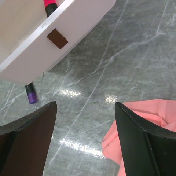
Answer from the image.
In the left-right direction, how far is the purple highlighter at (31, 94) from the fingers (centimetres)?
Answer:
Left 19.1 centimetres.
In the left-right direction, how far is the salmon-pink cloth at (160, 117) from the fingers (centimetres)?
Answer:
Right 16.5 centimetres.
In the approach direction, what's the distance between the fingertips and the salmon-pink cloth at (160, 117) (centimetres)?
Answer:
7.5 centimetres.
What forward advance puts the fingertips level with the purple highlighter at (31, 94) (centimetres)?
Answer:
20.3 centimetres.
